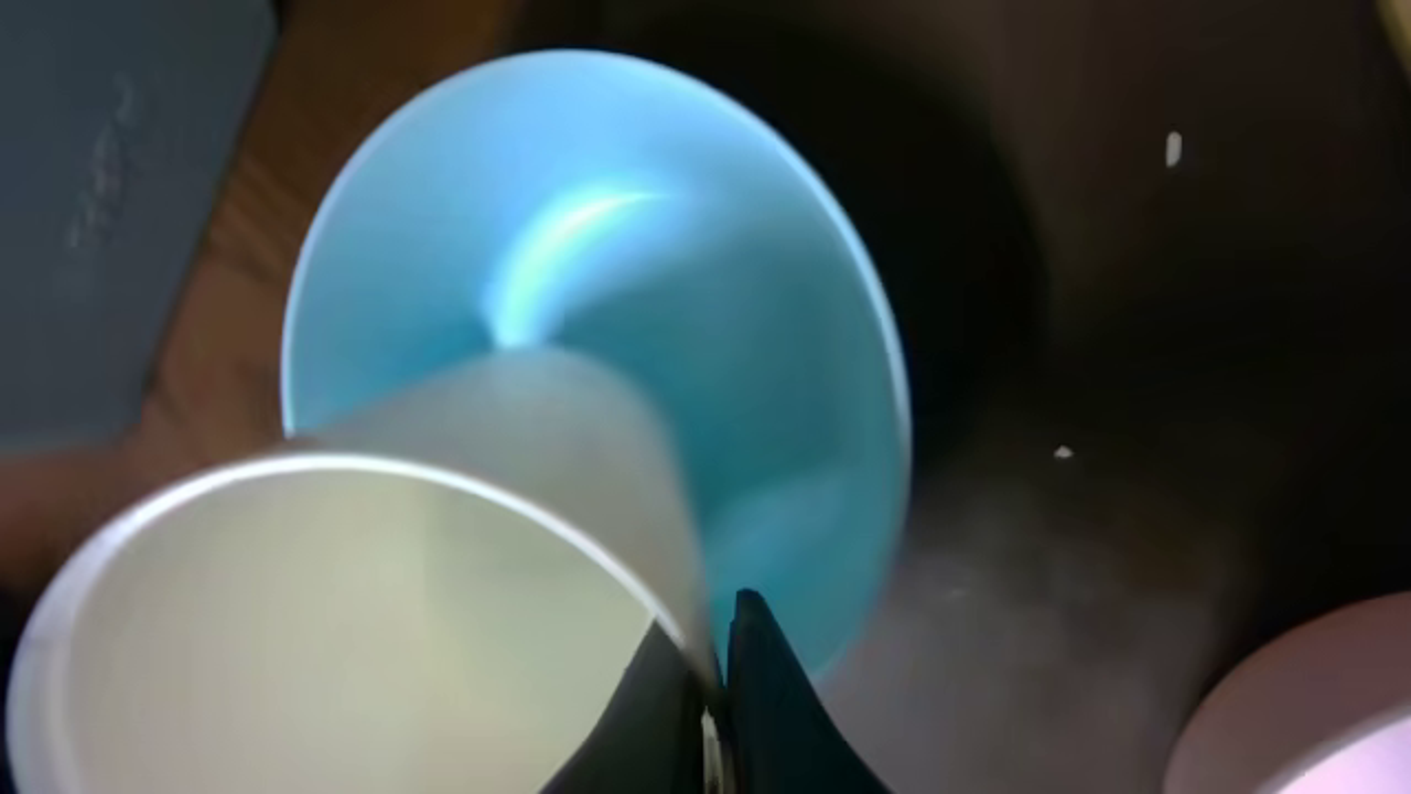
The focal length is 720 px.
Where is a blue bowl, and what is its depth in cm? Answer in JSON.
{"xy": [576, 208], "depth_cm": 15.1}
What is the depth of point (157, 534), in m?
0.10
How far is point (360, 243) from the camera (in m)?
0.14
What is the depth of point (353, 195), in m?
0.13
